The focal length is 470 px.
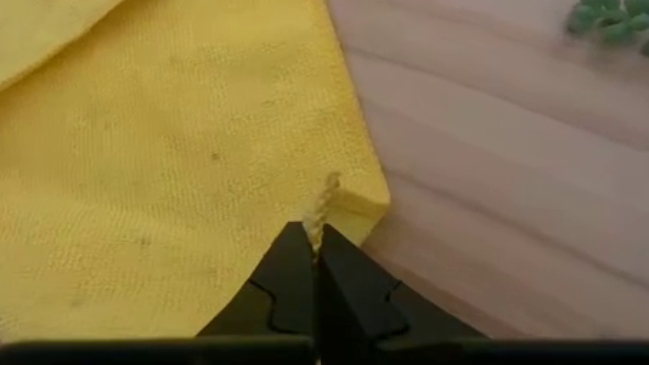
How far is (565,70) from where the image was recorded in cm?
15.9

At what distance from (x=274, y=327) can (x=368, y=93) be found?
0.387 feet

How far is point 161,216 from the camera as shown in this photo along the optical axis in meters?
0.157

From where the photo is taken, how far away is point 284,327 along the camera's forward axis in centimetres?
6.1

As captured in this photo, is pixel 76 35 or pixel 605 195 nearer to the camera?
pixel 605 195

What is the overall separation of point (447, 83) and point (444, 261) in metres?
0.060

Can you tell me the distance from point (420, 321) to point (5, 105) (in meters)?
0.191

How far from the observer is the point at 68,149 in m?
0.170

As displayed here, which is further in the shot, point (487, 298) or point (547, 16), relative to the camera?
point (547, 16)

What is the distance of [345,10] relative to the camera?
0.178 metres

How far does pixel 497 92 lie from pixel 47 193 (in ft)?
0.539

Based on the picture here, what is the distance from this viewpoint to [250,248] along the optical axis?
0.488 feet

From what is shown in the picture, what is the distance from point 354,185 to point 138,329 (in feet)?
0.268

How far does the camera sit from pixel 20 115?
17.7 cm

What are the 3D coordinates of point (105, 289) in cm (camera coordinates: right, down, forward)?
(-7.1, 3.5, 14.6)

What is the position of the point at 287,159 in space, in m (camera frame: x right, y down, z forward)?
(-0.013, -0.008, 0.155)

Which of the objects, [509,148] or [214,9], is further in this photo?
[214,9]

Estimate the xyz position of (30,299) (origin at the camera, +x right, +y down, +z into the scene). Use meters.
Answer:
(-0.097, 0.039, 0.146)

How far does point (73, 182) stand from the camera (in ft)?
0.544

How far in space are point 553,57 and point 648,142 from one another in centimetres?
3.8

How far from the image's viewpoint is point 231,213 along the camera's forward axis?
15.3 centimetres
